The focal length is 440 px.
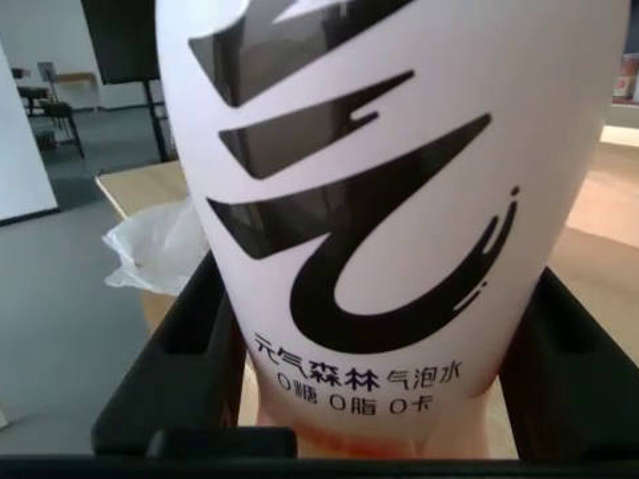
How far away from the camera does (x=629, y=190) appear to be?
0.492 metres

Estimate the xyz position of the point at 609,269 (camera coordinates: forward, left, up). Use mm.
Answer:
(476, -327, -34)

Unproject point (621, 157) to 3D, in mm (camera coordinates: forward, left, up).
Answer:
(488, -349, 95)

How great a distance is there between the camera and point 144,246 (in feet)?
1.863

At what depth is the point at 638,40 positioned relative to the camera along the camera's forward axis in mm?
1683

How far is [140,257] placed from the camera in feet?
1.800

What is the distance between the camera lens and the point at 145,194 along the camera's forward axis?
93.3 cm

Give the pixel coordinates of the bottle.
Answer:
(390, 200)

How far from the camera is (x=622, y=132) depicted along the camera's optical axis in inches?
16.41

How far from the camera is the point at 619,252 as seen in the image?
50.3cm

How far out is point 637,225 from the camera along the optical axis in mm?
496
